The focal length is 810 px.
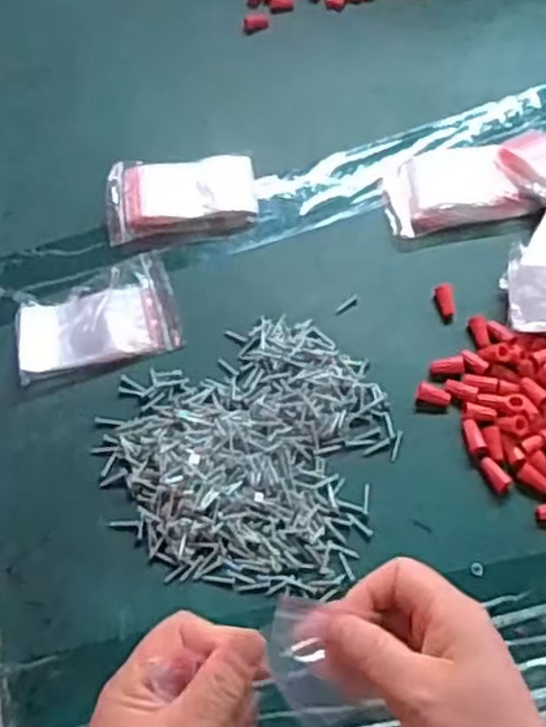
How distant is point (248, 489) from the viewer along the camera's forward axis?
20.82 inches

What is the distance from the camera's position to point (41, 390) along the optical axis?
0.563 metres

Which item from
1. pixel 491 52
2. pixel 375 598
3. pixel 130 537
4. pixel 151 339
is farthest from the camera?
pixel 491 52

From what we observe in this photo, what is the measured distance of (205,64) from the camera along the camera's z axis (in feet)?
2.321

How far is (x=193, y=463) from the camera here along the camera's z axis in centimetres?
53.1

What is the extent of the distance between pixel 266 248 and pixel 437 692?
34.5cm

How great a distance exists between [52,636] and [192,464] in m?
0.129

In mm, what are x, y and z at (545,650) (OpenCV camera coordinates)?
(162, 169, 499)

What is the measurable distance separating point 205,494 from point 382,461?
0.386ft

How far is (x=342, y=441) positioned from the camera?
21.55 inches

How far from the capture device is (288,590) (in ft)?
1.676

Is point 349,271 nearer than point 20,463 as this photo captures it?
No

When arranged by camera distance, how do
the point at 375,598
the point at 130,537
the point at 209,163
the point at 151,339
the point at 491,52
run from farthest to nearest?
the point at 491,52
the point at 209,163
the point at 151,339
the point at 130,537
the point at 375,598

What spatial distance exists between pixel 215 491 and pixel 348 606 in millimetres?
143

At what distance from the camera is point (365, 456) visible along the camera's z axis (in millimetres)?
544

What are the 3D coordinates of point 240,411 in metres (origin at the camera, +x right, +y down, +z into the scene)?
(-0.022, 0.031, 0.554)

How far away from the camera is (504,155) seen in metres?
0.633

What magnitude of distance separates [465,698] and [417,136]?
452mm

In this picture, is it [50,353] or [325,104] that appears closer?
[50,353]

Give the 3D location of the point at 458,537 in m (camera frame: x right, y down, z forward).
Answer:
(0.116, 0.108, 0.521)

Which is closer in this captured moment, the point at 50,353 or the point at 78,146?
the point at 50,353

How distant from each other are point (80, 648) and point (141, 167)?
0.351 metres

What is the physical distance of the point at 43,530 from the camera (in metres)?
0.532
